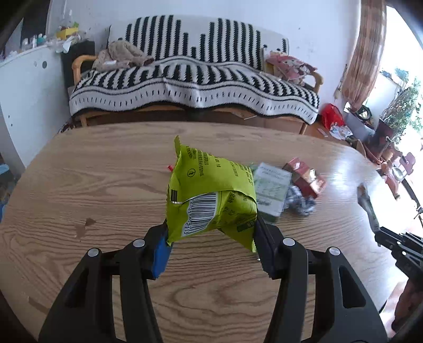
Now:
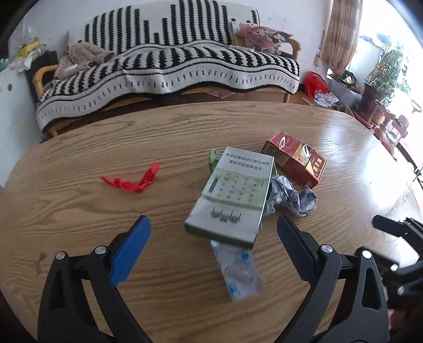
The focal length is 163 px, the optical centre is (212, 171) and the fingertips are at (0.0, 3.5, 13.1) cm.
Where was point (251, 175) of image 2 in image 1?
[277, 182]
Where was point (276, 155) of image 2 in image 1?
[292, 173]
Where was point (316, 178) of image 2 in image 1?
[317, 192]
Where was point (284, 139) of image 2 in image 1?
[299, 163]
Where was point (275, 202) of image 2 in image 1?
[289, 201]
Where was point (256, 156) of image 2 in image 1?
[280, 171]
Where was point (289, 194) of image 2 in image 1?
[298, 198]
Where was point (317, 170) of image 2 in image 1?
[319, 188]
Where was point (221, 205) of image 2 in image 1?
[258, 195]
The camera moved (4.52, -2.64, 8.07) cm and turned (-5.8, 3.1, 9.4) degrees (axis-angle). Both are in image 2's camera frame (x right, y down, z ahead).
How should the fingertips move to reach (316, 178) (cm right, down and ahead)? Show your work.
In image 1: (317, 192)
Lens distortion: noticeable, but triangulation still works here
Corrected for the turn = (317, 192) rotated by (5.8, -3.1, -9.4) degrees = (305, 159)
Disparity in y = 159 − 178 = -19 px
Pixels from centre = 159 − 171 = -12 px
Depth = (focal length × move down − pixels from centre × move ahead) ÷ disparity = (163 × (-2.64) − (-12) × 8.07) ÷ (-19) = (-430.32 − (-96.84)) ÷ (-19) = -333.48 ÷ (-19) = 17.6 cm
Right of the camera ≈ 13.2 cm
Down from the camera ≈ 0.9 cm
From the fingertips = (right, down, depth) − fingertips = (13.2, 0.9, 17.6) − (0.0, 3.5, 13.1) = (13.2, -2.6, 4.5) cm
If I closed now, would that point be between the fingertips? no
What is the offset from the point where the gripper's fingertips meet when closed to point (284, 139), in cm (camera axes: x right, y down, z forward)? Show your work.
In image 1: (299, 163)
Lens distortion: too large to triangulate
Depth ≈ 22.4 cm
Right of the camera ≈ 10.8 cm
Down from the camera ≈ -4.8 cm
From the fingertips = (right, down, depth) − fingertips = (10.8, -4.8, 22.4) − (0.0, 3.5, 13.1) = (10.8, -8.3, 9.3) cm
If I closed now, would that point be between the fingertips? no
